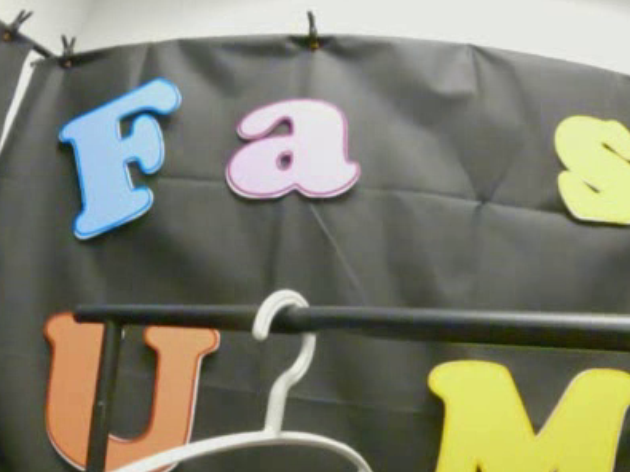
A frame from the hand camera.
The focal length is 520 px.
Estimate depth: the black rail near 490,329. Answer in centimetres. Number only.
20.9

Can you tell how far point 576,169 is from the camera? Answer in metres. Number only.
0.754

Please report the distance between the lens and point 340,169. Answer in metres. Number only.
0.781

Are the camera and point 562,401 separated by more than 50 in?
No

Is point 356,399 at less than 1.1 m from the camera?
Yes

